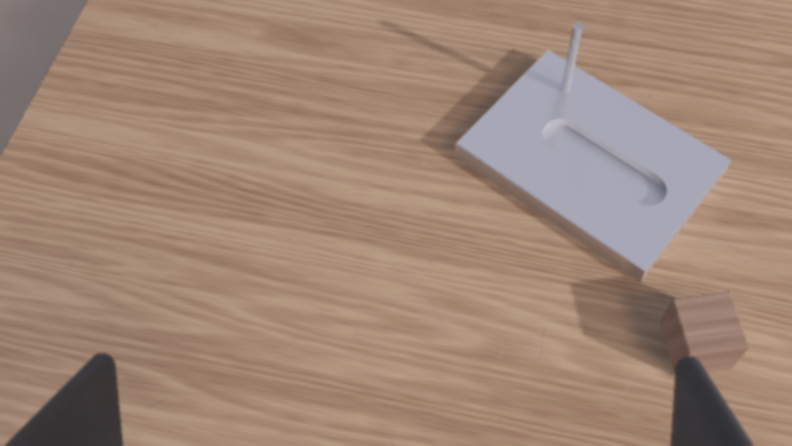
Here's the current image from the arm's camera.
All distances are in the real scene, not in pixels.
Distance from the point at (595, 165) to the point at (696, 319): 8.4 cm
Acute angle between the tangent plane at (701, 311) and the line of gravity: 90 deg
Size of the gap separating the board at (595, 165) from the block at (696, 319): 1.8 cm
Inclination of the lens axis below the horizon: 60 deg
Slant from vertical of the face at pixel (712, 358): 1 deg
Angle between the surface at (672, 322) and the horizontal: 89 deg
